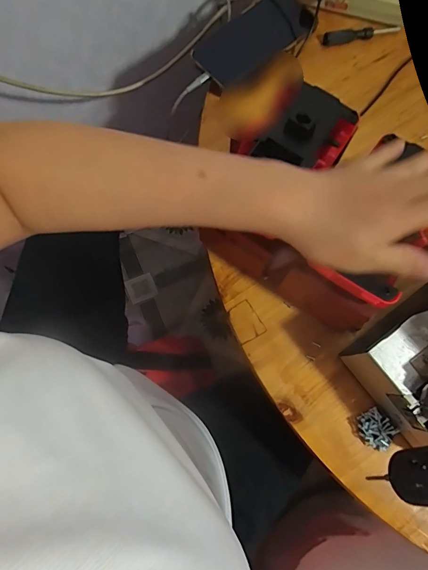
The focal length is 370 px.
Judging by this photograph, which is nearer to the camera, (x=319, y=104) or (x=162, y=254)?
(x=319, y=104)

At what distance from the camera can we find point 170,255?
1.214 metres

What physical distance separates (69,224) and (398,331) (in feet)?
0.931

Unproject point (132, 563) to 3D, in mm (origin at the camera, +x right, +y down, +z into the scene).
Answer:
(-37, 125, 167)

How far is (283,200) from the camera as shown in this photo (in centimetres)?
23.0

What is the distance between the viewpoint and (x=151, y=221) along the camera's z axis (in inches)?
10.38

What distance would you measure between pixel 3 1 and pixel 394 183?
20.53 inches

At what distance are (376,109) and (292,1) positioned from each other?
18.4cm

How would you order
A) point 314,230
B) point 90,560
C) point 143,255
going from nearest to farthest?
1. point 90,560
2. point 314,230
3. point 143,255

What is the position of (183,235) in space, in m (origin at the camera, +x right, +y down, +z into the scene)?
(-0.102, -0.163, 1.229)

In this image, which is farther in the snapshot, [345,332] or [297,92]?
[345,332]

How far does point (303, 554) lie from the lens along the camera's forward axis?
2.442 ft

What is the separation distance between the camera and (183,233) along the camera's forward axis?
4.019ft

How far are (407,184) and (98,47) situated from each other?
55.2 cm

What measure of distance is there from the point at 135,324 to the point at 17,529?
31.53 inches

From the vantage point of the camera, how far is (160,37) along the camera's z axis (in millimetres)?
630

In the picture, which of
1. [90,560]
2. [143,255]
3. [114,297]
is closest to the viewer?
[90,560]

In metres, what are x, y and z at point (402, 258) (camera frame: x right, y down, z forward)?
(0.131, -0.019, 0.258)

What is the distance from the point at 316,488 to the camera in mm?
995

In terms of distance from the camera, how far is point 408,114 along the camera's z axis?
46.5 centimetres

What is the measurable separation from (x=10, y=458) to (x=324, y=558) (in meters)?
0.751

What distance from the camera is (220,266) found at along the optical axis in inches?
16.58
